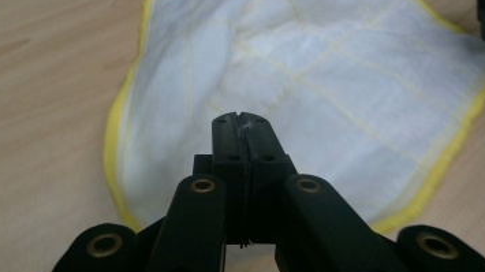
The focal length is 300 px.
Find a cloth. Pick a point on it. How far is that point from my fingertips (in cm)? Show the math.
Where the fingertips would meet: at (237, 145), depth ≈ 11.2 cm
Cloth: at (328, 55), depth ≈ 19.2 cm
Ahead = object depth - fingertip depth = 19.2 - 11.2 = 8.0 cm
Right of the fingertips ≈ 6.7 cm
Down from the fingertips ≈ -5.4 cm
Total distance = sqrt(ahead^2 + right^2 + down^2) = sqrt(8.0^2 + 6.7^2 + (-5.4)^2) = 11.7 cm
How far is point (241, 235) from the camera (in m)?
0.084
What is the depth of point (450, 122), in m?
0.179
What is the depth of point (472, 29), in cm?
22.3
